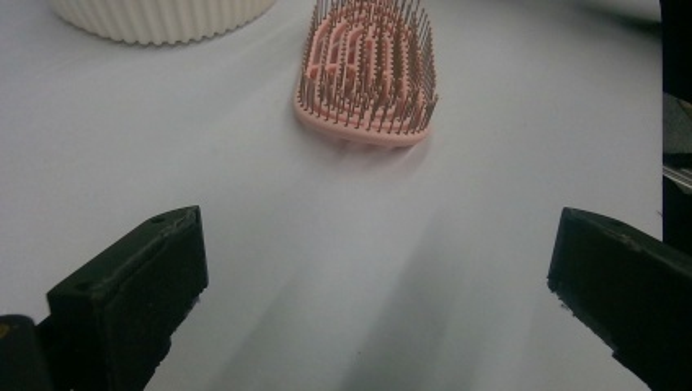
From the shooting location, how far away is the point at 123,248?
0.219 ft

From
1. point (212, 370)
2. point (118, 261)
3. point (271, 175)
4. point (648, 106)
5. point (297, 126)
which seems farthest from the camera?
point (648, 106)

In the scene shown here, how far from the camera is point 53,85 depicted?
17.3cm

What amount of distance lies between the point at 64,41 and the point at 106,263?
196 millimetres

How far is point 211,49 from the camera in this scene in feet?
0.680

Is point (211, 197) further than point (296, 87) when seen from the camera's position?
No

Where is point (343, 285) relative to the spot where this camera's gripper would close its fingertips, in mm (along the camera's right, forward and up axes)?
(-11, 26, -28)

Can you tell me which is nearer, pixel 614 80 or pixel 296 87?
pixel 296 87

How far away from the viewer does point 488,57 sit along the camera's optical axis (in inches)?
9.82

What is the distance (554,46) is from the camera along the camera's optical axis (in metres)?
0.273

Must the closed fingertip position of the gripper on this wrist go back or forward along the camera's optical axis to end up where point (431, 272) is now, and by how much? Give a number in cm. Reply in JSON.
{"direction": "forward", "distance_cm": 3.5}

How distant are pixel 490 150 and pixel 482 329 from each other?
0.100m

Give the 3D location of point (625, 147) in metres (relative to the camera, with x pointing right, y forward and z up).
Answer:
(0.171, 0.215, 0.030)

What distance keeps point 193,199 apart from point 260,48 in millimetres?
114

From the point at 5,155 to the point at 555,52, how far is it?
1.110 feet

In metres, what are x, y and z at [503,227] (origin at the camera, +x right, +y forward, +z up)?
(0.074, 0.167, -0.015)

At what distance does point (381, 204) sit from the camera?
164mm

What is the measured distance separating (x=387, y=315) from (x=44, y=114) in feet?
0.585

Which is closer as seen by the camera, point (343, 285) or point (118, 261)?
point (118, 261)

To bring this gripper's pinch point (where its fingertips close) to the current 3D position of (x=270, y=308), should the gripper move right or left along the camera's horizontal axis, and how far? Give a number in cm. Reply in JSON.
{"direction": "left", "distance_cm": 3.8}

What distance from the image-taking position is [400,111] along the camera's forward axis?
0.597ft

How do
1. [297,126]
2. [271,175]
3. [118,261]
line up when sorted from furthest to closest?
[297,126] → [271,175] → [118,261]

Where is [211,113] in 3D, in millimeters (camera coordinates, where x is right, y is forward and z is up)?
(-68, 179, 42)

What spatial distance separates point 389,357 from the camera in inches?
4.99

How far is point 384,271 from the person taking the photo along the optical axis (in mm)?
146

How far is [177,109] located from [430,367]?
0.164 metres

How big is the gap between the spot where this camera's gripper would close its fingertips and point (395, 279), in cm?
4.2
